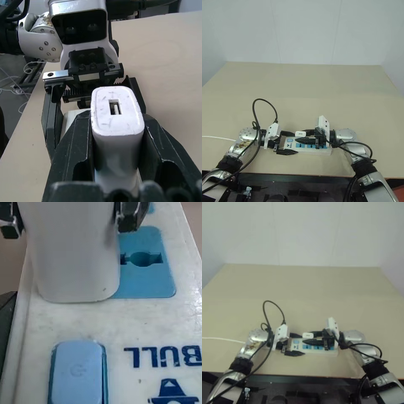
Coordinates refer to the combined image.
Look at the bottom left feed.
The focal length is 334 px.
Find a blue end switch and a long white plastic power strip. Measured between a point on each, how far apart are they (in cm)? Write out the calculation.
Blue end switch: pixel (77, 381), depth ≈ 7.2 cm
Long white plastic power strip: pixel (181, 329), depth ≈ 8.3 cm
Gap across the image ≈ 2.8 cm
Depth gap = 8.3 − 7.2 = 1.1 cm
Distance = √(gap across the image² + depth gap²) = √(2.8² + 1.1²) = 3.0 cm
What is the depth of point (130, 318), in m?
0.09
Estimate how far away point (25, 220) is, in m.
0.07
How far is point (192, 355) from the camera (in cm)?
7.8
